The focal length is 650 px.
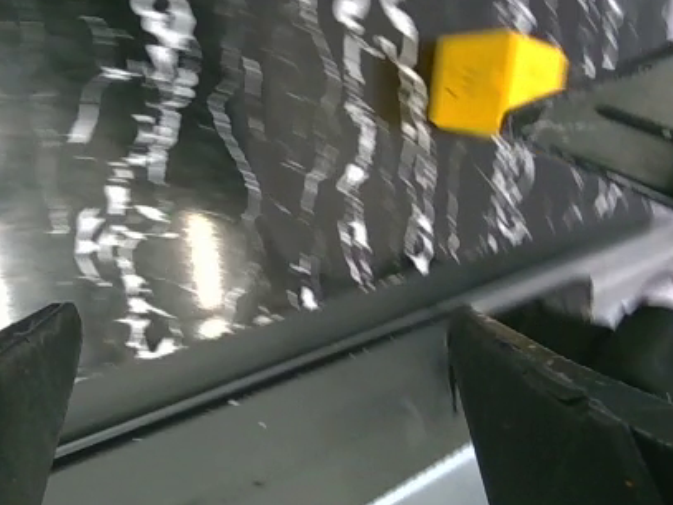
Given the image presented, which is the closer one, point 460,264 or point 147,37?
point 147,37

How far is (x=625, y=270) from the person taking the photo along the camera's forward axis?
694 millimetres

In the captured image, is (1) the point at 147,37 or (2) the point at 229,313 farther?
(2) the point at 229,313

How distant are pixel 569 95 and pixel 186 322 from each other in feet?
0.726

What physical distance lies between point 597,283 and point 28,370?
0.627 meters

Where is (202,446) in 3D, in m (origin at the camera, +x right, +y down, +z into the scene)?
(-0.078, 0.112, 0.370)

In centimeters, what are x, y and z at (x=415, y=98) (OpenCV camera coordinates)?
(5.3, -10.5, 44.6)

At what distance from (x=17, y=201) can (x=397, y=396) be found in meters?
0.302

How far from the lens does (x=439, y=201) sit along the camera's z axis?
480 millimetres

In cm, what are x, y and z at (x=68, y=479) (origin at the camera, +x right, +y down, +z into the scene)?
(-13.7, 11.6, 31.9)

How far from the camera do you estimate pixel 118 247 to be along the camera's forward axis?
1.044 ft

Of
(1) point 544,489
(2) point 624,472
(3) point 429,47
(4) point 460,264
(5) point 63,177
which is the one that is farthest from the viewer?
(4) point 460,264

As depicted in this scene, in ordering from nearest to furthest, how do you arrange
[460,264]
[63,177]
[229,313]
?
[63,177] < [229,313] < [460,264]

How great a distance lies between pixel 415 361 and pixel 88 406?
0.248m

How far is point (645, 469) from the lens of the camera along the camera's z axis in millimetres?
76

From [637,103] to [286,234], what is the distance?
20.5 cm

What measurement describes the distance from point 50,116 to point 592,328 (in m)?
0.421

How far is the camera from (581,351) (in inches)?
19.81

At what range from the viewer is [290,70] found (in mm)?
371

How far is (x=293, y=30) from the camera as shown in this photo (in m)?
0.369

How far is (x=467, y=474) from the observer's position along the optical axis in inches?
21.88

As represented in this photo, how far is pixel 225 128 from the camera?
349 mm

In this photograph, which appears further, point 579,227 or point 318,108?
point 579,227
